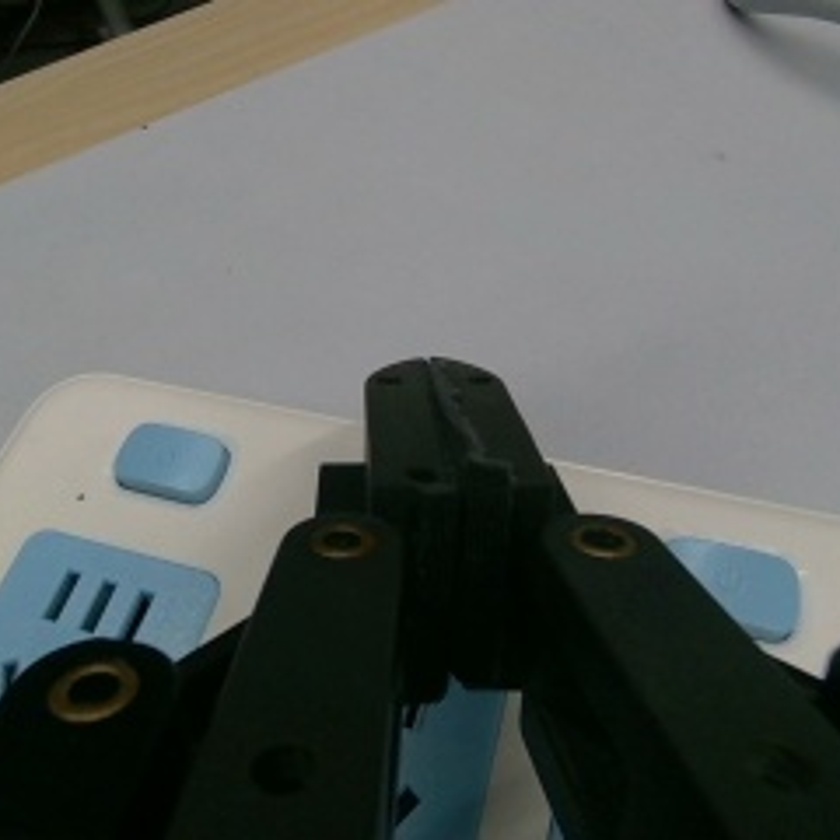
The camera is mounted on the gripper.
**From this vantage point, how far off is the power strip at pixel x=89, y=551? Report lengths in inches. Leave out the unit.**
4.6

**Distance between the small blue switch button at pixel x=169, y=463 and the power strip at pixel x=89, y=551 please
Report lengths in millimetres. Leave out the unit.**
18

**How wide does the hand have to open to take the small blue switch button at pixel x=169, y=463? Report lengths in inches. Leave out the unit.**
0.4

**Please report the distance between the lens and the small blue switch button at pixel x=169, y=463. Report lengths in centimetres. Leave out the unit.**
12.2

